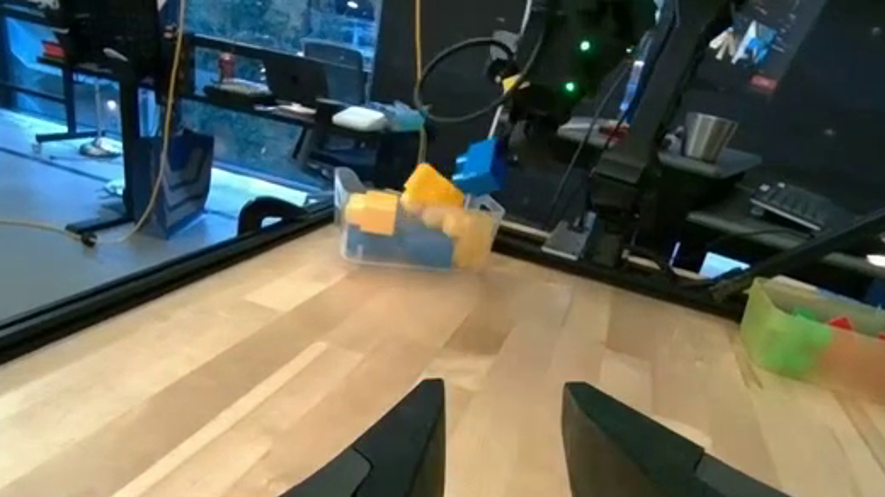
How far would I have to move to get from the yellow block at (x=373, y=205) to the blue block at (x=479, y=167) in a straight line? ~12.6 centimeters.
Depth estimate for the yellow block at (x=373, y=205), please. ~61.4 centimeters.
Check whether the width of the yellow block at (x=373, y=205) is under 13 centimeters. Yes.
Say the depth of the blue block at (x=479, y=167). ~62.1 centimeters.
